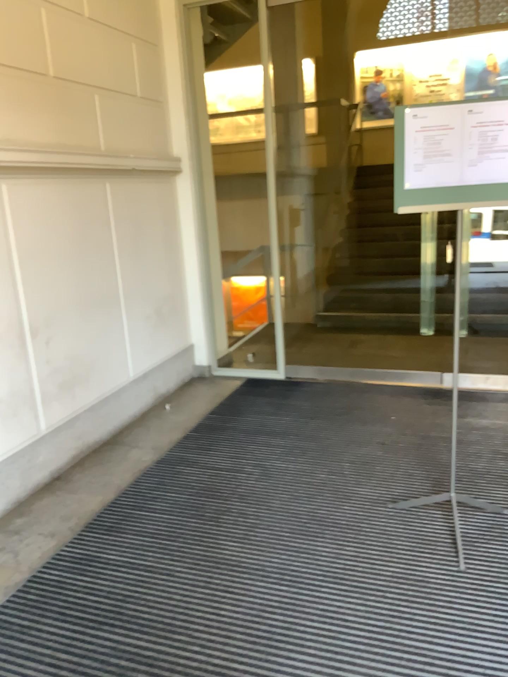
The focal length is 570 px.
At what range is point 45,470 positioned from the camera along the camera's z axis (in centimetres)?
316

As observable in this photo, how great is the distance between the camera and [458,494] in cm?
286

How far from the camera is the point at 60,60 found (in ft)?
10.6

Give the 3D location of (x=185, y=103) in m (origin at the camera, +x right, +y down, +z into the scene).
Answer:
(-0.53, -1.79, 4.45)

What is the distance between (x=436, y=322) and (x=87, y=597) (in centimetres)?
311

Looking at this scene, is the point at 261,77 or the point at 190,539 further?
the point at 261,77

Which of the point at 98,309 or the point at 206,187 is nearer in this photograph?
the point at 98,309

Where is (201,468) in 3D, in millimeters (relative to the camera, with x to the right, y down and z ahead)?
(-297, 786, 3254)

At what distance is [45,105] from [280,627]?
9.25ft

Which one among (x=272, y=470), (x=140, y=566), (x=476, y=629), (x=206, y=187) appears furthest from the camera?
(x=206, y=187)

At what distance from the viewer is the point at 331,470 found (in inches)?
124

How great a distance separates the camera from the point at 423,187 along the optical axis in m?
2.21

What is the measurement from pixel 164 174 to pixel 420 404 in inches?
102

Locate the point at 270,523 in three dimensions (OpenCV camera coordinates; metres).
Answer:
(0.08, 0.91, 2.68)

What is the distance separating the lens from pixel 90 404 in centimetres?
360

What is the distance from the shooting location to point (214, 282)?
4.94 m

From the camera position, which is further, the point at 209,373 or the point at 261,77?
the point at 209,373

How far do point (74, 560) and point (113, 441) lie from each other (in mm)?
1238

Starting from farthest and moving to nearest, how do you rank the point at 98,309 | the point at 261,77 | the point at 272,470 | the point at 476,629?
the point at 261,77 > the point at 98,309 > the point at 272,470 > the point at 476,629

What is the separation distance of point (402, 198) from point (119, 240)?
2.20 meters

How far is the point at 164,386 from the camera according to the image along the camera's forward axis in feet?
14.7

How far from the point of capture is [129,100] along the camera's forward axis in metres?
3.91

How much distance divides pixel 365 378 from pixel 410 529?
2037 mm
